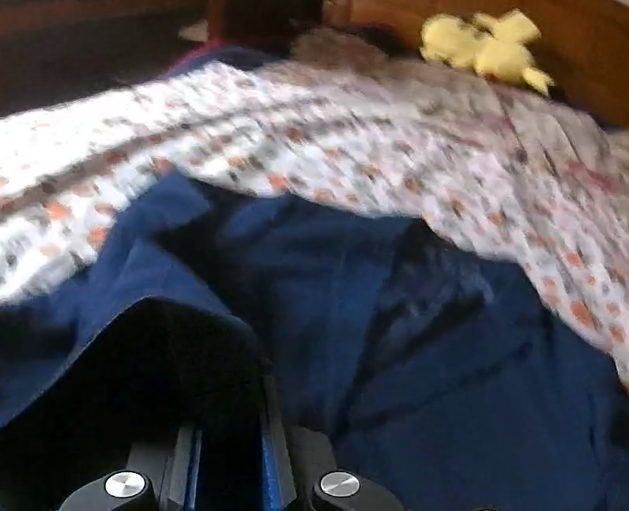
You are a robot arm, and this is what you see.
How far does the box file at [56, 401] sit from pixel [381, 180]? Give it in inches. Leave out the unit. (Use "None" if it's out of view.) None
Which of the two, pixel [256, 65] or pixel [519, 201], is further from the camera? pixel [256, 65]
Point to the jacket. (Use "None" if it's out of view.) [468, 366]
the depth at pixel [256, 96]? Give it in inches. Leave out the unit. 39.8
